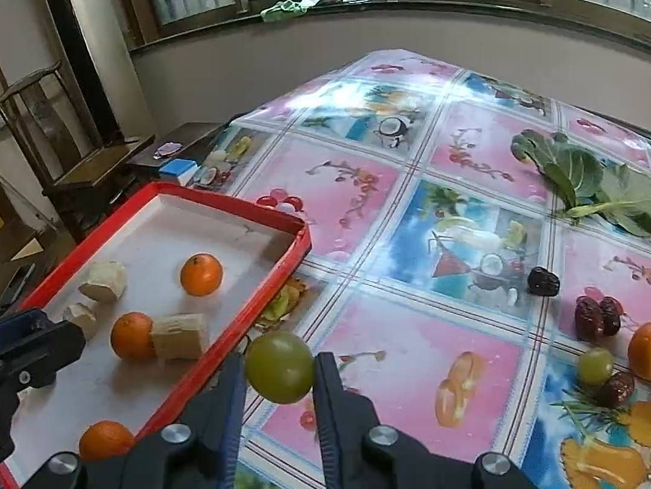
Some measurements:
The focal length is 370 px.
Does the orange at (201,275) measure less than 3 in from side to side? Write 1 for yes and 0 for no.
1

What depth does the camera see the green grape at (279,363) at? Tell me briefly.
It's 4.5 in away.

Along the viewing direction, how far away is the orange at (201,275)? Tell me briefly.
10.9 in.

